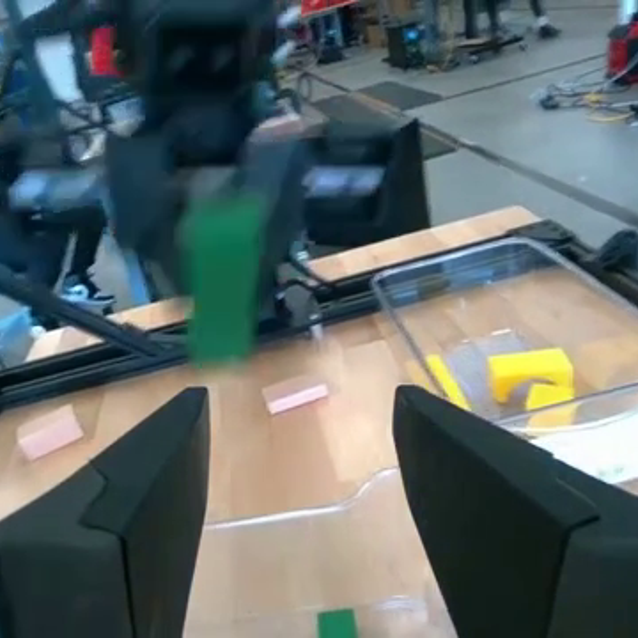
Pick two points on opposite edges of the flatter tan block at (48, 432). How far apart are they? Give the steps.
True size ≈ 6.7 cm
Endpoints: (20, 445), (77, 420)
Apparent size = √((77 − 20)² + (445 − 420)²) = 62 px
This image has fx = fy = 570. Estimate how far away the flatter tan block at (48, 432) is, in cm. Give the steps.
Depth = focal length × true size ÷ apparent size = 570 × 6.7 ÷ 62 = 61.6 cm
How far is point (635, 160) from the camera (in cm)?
296.7
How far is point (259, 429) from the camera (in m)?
0.553
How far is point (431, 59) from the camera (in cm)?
549.4
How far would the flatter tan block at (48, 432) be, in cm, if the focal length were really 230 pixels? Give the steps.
Depth = focal length × true size ÷ apparent size = 230 × 6.7 ÷ 62 = 24.9 cm
